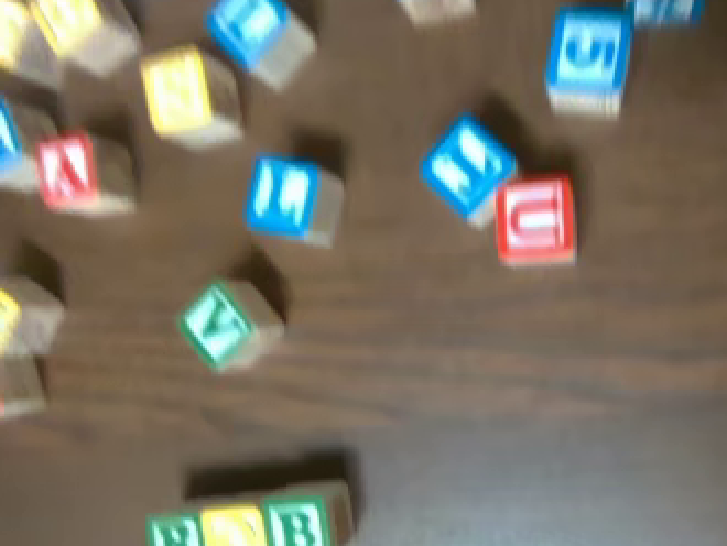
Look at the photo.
The green block near (175, 529) is at a depth of 13 inches.
The camera's distance to the pale yellow-faced cube near (188, 80) comes out to 12 inches.
